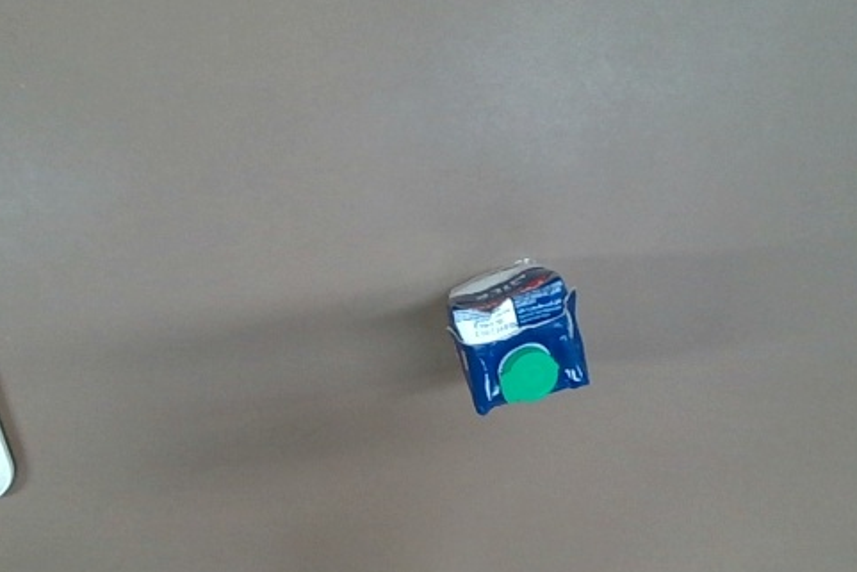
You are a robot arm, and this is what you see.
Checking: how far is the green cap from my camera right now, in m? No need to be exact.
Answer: 0.39 meters
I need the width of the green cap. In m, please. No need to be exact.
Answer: 0.03 meters
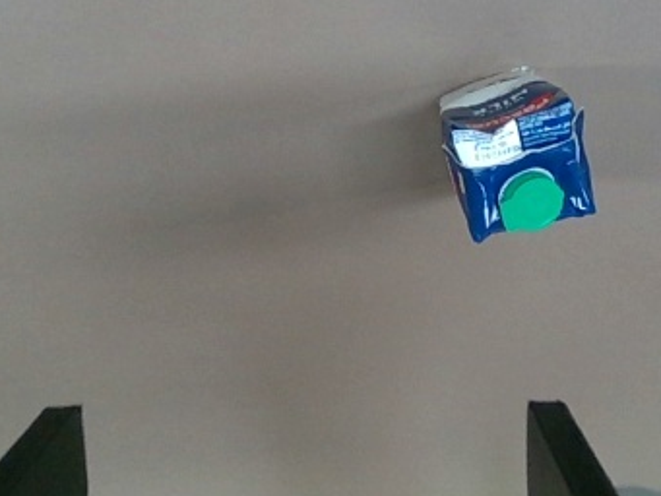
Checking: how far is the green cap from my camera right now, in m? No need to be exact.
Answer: 0.39 meters
